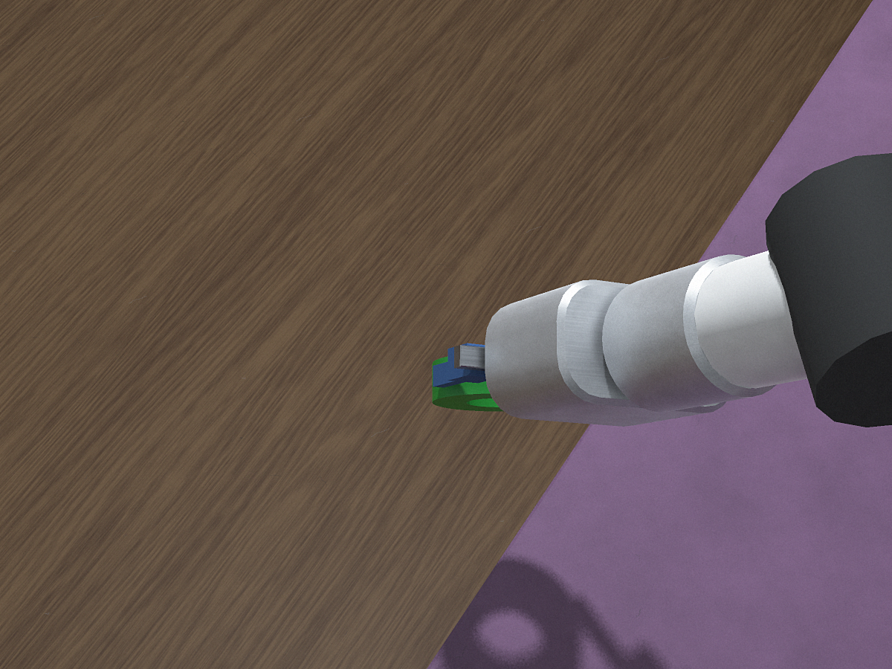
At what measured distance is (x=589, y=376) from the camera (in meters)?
0.61

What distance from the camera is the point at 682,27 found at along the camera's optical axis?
7.249 feet

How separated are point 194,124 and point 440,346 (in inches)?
19.57

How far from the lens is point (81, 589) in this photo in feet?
5.58

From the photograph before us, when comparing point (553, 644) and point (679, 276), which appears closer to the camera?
point (679, 276)

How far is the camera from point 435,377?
2.332 ft

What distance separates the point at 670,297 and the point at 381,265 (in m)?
1.39

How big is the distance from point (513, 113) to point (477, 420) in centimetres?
49.9

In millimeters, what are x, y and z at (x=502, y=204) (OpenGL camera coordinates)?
(75, 171, -2018)

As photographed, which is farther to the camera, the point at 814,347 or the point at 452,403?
the point at 452,403

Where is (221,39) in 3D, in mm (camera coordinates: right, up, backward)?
(-320, 422, -2187)

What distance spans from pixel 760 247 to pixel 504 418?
0.93m

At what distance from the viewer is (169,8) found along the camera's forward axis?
222.1 cm

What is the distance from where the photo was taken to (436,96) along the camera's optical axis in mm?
2128

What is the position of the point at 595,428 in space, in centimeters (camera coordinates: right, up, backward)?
(8.3, -5.2, -85.3)

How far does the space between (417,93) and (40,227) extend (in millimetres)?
544

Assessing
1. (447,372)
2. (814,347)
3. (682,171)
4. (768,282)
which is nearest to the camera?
(814,347)

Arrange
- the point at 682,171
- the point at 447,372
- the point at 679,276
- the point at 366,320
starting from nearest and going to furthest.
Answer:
1. the point at 679,276
2. the point at 447,372
3. the point at 366,320
4. the point at 682,171

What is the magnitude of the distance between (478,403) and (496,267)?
4.006ft

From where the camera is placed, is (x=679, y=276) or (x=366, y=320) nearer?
(x=679, y=276)

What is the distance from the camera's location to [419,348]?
6.189 feet

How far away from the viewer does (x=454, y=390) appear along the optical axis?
710mm

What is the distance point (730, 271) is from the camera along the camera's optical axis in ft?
1.85
